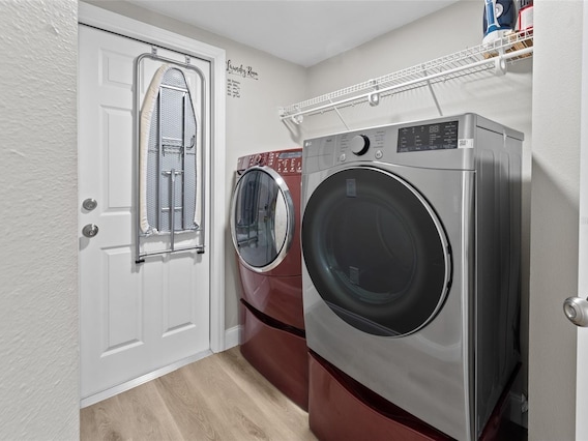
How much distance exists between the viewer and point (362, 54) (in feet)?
7.60

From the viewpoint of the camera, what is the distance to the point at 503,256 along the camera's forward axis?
121cm

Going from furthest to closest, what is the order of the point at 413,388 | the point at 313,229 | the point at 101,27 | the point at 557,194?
the point at 101,27 > the point at 313,229 > the point at 413,388 > the point at 557,194

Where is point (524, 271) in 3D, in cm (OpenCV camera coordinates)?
(114, 25, 160)

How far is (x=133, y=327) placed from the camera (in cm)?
193

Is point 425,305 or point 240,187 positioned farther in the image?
point 240,187

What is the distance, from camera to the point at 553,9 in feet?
3.04

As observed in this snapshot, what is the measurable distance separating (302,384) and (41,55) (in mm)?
1802

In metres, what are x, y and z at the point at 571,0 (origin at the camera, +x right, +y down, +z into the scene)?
(0.76, -0.60, 0.89)

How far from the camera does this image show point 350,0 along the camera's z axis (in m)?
1.83

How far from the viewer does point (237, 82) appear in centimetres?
232

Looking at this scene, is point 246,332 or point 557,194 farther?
point 246,332

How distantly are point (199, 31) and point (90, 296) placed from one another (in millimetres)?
1803

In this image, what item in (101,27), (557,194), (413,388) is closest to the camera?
(557,194)

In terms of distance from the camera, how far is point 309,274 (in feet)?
4.74

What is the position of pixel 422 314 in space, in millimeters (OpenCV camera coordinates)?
(420, 306, 1045)

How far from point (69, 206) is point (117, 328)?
72.2 inches

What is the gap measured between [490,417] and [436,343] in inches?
15.9

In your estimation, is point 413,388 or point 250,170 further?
point 250,170

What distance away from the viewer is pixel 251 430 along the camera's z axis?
1547 mm

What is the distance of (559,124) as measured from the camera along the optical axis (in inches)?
36.1

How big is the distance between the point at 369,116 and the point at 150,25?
1.52 meters

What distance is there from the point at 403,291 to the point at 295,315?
2.73ft
